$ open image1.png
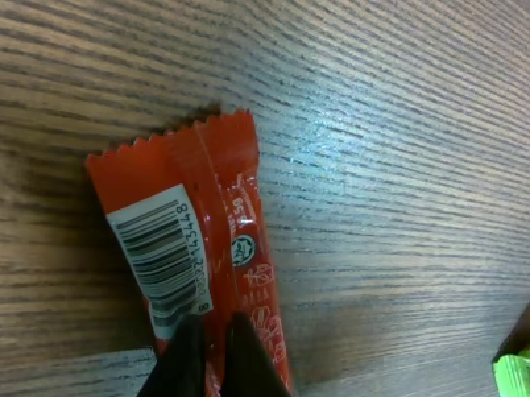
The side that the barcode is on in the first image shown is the left.
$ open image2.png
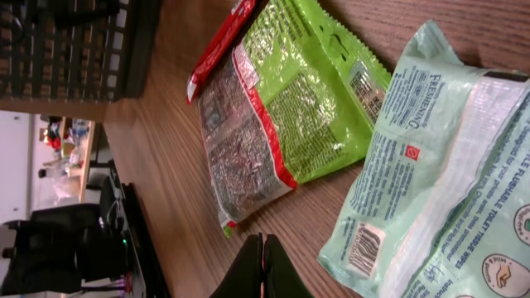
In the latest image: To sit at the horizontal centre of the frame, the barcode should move left.
